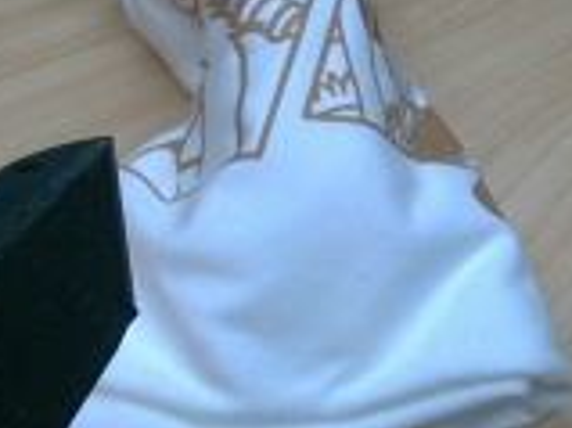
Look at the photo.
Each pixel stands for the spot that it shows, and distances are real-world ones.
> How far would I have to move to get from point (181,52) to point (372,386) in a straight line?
Roughly 16.1cm
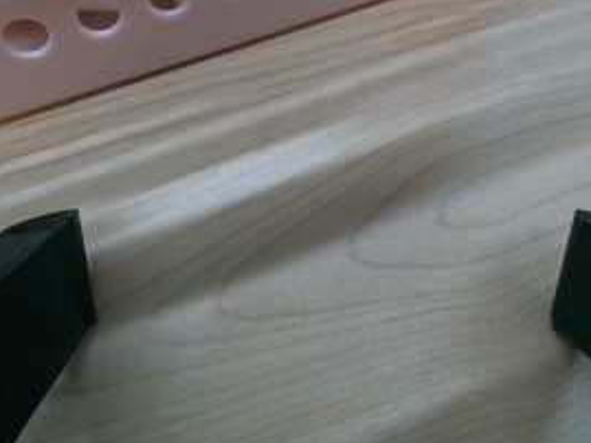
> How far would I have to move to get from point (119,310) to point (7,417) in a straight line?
Roughly 3.3cm
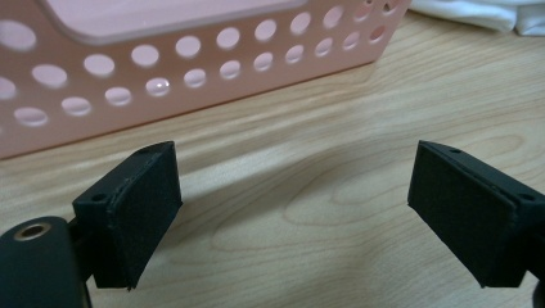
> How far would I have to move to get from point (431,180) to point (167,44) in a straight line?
Roughly 9.8cm
